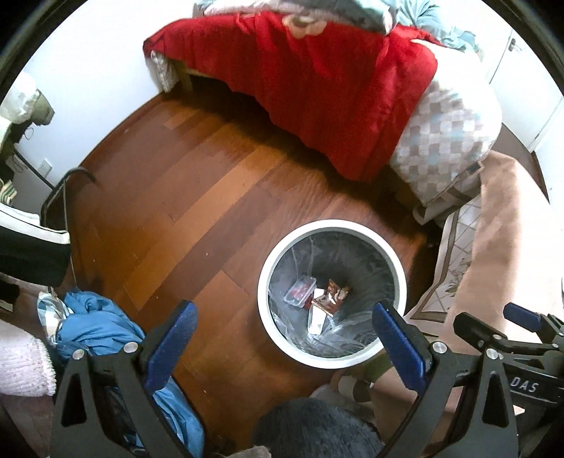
### What's the distance from my viewpoint to pixel x=421, y=111 (cm)? Round it. Number only.
36

### Taking 30 centimeters as the threshold, is pixel x=258, y=272 beyond it from the camera? True or false?
True

### What is the distance between the camera and pixel x=312, y=387 (cm)? Round it. Number only.
49

### dist pixel x=341, y=193 to pixel x=258, y=272 (cm)? Round it. Number only.
38

### please estimate depth for pixel x=278, y=370
Give it in cm. Round it. Number only.
51

### Tell me the distance between pixel x=421, y=111 and pixel x=312, y=387. Give it in cm. Round it. Number only.
76

